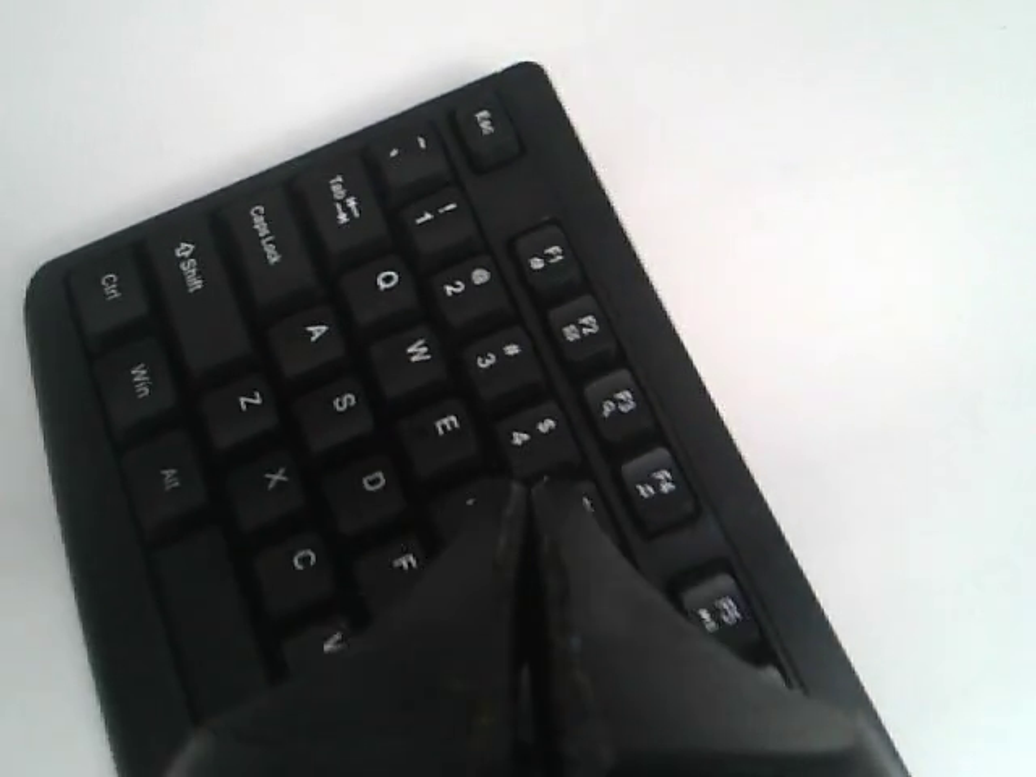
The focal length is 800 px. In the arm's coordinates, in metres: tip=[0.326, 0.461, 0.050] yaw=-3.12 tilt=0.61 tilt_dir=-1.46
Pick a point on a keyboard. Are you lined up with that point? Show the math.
Keyboard: pixel (288, 371)
Going straight down, the gripper lands at: (534, 574)
Offset right in the image ≈ -0.054 m
Offset up in the image ≈ 0.043 m
Image right, in the arm's axes = (cos(yaw), sin(yaw)) = (cos(-3.12), sin(-3.12)) = (-1.000, -0.022)
Image up, in the arm's axes = (-sin(yaw), cos(yaw)) = (0.022, -1.000)
Move = offset right · image right + offset up · image up = -0.054 · (-1.000, -0.022) + 0.043 · (0.022, -1.000) = (0.055, -0.042) m
Goal = tip + move = (0.326, 0.461) + (0.055, -0.042) = (0.381, 0.419) m
Distance to move = √(0.055² + (-0.042)²) = 0.069 m
Lined up (within 0.02 m)? 0.069 ≥ 0.02, so no
